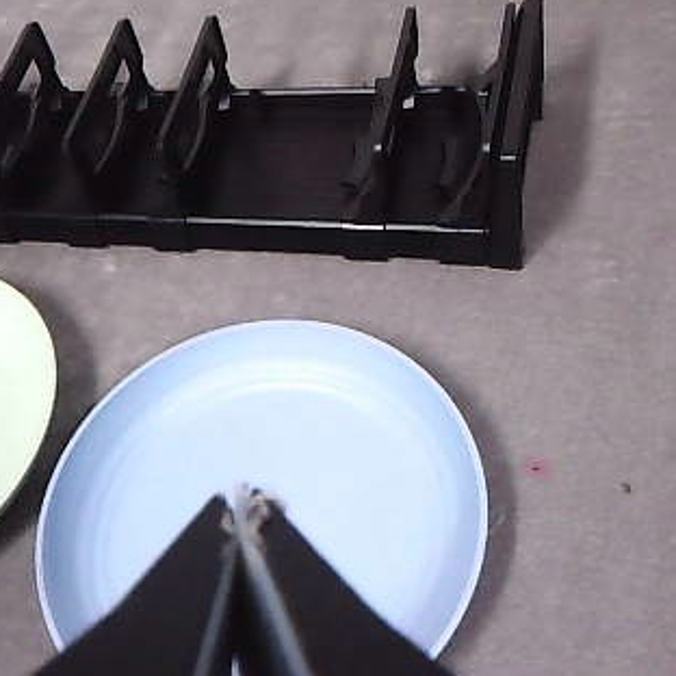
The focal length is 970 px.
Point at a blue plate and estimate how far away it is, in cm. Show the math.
Location: (315, 414)
Opposite edges: (51, 481), (485, 489)
Span in pixels = √((485 − 51)² + (489 − 481)²) = 434 px
Actual span ≈ 19.9 cm
Depth = focal length × actual span ÷ span in pixels = 970 × 19.9 ÷ 434 = 44.5 cm
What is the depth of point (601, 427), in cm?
43.5
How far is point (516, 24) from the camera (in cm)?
48.6
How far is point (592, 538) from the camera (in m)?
0.407
